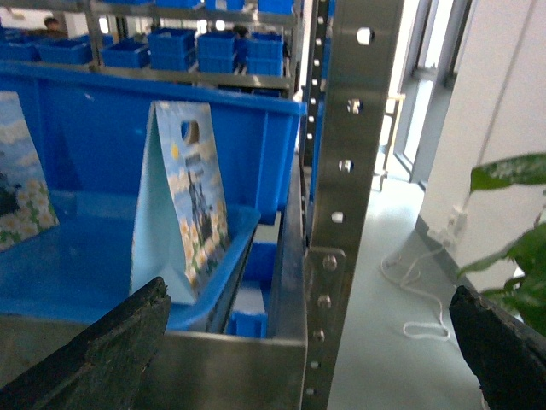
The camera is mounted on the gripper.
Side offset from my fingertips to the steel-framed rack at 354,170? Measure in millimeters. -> 50 right
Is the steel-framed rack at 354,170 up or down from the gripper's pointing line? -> down
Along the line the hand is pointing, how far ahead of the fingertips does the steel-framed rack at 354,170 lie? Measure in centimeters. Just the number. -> 19.3
